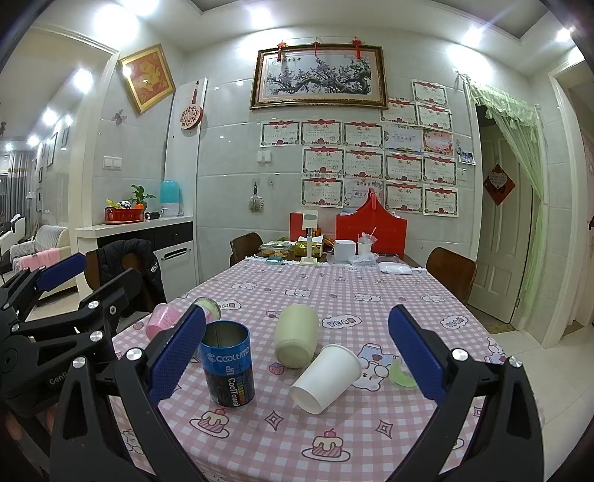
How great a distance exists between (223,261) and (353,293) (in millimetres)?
1237

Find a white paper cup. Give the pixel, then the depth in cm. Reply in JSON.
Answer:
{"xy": [326, 372], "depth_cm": 25.8}

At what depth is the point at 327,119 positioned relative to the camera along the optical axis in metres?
1.376

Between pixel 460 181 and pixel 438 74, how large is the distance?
0.866 meters

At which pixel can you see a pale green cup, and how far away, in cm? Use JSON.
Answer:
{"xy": [297, 335], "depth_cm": 33.6}

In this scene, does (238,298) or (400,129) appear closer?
(238,298)

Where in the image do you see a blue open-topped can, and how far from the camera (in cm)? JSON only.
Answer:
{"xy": [227, 363], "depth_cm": 22.5}

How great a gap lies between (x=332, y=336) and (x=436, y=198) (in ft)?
4.333

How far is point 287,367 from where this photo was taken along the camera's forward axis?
1.126ft

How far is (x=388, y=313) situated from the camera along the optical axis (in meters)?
0.540

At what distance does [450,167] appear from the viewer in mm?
1252

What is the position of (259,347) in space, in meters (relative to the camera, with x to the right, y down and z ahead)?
(-0.068, 0.198, 0.397)

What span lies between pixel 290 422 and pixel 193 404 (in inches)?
5.26

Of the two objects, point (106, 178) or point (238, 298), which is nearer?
point (238, 298)

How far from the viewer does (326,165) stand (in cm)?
143.0

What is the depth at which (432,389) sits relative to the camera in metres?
0.061

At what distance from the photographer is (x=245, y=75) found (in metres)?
1.422

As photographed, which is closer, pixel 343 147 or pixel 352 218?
pixel 352 218

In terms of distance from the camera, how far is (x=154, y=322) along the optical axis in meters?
0.347

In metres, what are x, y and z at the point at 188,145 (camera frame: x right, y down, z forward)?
(-0.858, -0.775, 1.570)

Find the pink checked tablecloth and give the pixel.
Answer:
[334, 441]
